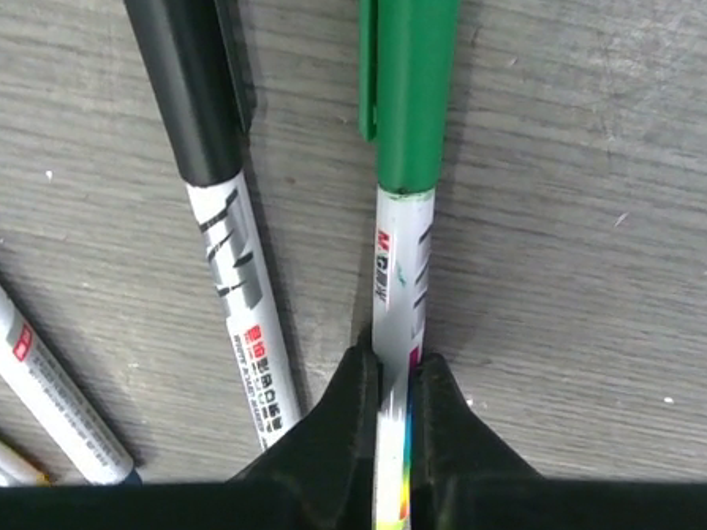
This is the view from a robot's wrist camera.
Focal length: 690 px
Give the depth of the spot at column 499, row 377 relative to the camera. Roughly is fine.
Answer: Roughly 15 cm
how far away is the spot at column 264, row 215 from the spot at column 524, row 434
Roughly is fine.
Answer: Roughly 8 cm
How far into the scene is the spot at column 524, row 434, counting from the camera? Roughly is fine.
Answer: Roughly 16 cm
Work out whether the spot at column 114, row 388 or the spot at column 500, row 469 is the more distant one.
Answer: The spot at column 114, row 388
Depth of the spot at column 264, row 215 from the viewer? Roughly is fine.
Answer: Roughly 13 cm
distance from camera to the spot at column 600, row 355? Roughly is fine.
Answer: Roughly 14 cm
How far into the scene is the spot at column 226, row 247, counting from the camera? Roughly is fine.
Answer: Roughly 13 cm
